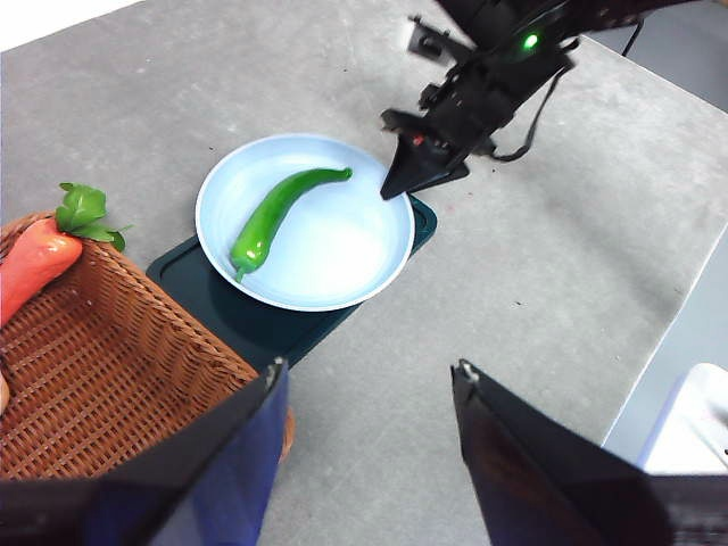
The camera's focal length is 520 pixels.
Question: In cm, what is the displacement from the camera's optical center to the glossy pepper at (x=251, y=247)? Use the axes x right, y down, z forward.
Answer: (-10.7, -2.3, 45.7)

